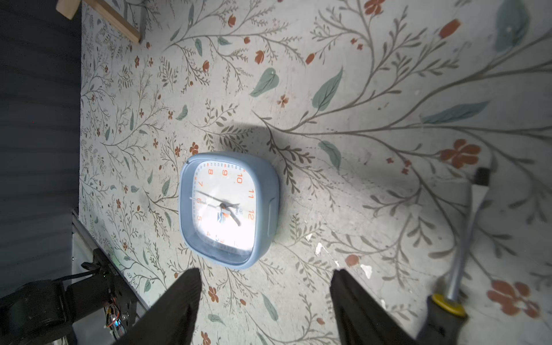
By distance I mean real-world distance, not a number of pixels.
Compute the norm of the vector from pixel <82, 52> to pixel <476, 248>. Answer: 72.8 centimeters
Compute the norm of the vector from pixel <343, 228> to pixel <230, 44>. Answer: 20.2 centimeters
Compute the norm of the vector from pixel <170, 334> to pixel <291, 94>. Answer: 16.4 centimeters
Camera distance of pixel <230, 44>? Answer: 20.6 centimeters
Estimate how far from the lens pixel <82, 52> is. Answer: 46.1 centimeters
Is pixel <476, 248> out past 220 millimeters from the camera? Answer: No
